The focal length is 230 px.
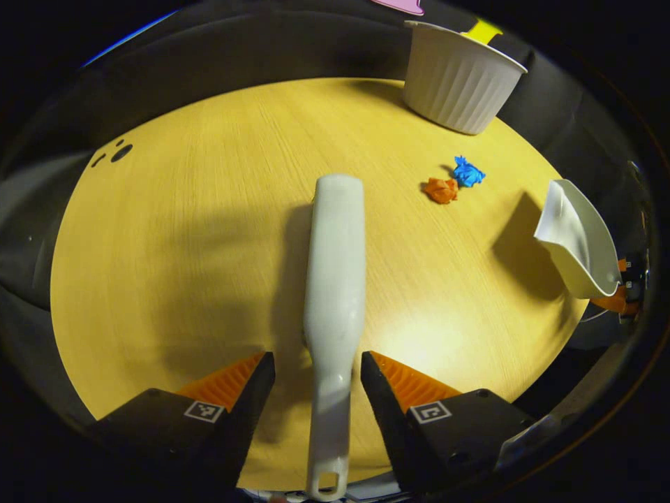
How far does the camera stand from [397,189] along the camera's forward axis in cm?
21.8

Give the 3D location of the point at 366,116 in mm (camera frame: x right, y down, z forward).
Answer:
(51, -227, 274)

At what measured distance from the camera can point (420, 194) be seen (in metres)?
0.219

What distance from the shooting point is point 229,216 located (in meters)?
0.186

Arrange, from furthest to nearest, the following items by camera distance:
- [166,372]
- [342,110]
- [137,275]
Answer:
1. [342,110]
2. [137,275]
3. [166,372]

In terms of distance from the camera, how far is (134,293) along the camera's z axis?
0.144m

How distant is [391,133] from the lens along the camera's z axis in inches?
10.28

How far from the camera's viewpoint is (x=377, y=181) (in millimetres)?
219

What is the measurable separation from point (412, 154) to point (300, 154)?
0.458 ft

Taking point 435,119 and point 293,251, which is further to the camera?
point 435,119

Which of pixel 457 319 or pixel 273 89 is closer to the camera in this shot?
pixel 457 319

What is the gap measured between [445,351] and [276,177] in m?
0.244

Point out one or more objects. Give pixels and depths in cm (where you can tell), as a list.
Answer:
- dustpan (577,237)
- white small broom (333,272)
- yellow desktop (182,244): 17.0 cm
- orange scrap (441,189): 20.8 cm

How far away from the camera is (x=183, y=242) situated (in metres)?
0.171

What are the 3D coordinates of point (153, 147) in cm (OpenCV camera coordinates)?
(-26.9, -18.5, 22.0)

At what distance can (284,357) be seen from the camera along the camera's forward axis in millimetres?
145

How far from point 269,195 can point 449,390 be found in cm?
21.6

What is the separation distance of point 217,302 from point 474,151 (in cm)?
41.6
